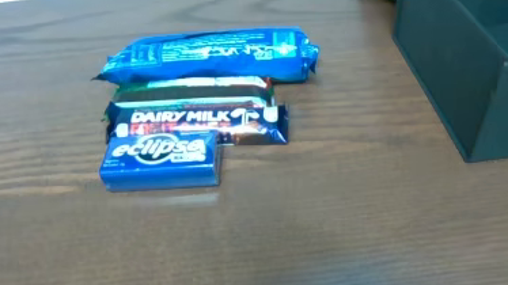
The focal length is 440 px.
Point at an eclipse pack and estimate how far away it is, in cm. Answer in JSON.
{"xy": [160, 159], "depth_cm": 29.7}
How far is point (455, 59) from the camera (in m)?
0.303
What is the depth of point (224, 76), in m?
0.361
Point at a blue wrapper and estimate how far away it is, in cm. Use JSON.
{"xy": [208, 57], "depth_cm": 35.4}
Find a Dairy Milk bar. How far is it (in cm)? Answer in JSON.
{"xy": [196, 120], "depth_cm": 32.9}
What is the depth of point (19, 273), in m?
0.267
